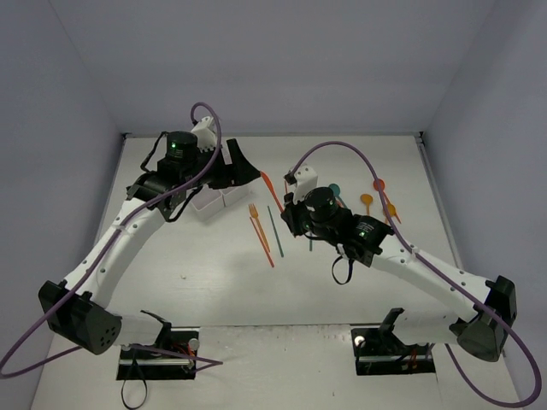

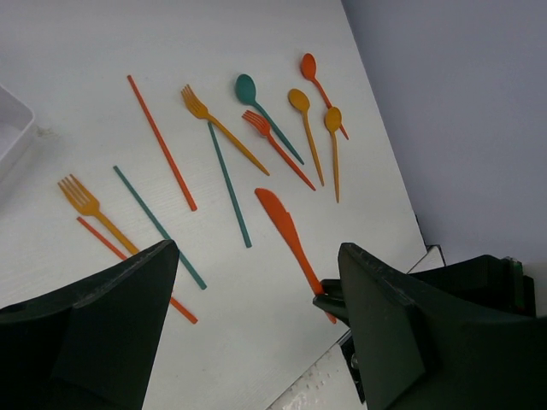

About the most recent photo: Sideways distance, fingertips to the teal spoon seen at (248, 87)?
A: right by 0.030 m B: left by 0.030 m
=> B
